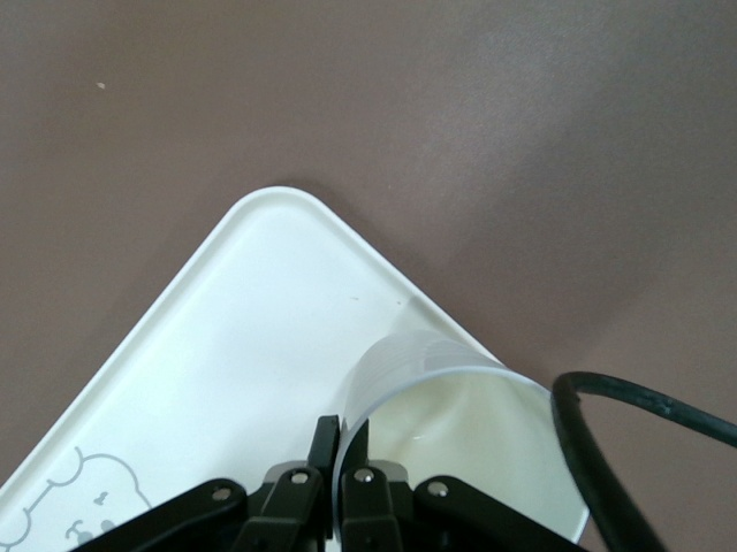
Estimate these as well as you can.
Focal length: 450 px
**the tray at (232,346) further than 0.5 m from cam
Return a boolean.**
false

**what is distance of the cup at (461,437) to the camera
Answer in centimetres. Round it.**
20 cm from the camera.

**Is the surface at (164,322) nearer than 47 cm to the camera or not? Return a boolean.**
true

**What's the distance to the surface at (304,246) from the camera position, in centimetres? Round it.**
Roughly 23 cm from the viewpoint.

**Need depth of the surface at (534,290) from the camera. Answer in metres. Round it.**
Maybe 0.23 m.

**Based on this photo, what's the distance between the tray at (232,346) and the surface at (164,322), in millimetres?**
39 mm or so.

